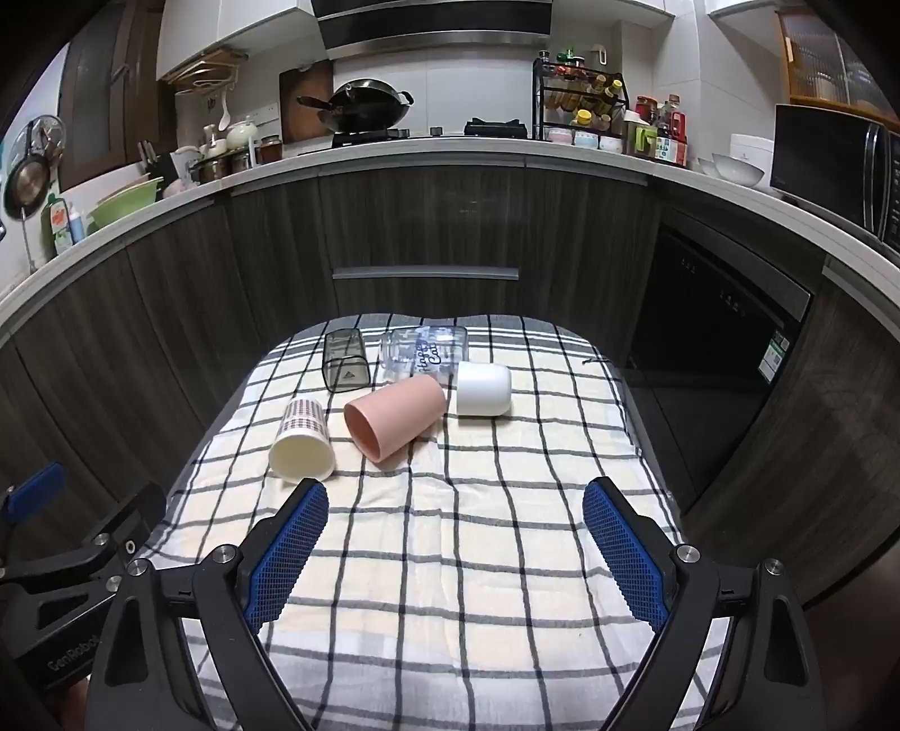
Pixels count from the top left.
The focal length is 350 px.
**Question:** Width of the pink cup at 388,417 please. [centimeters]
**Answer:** Looks like 6.7 centimeters.

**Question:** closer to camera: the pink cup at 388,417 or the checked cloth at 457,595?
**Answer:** It looks like the checked cloth is nearer.

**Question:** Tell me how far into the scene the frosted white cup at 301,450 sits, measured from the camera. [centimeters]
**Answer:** About 33.6 centimeters from the camera.

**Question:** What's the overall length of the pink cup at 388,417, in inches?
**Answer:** 4.9 inches.

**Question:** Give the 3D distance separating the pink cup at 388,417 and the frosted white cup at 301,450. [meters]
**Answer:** Around 0.101 meters, point to point.

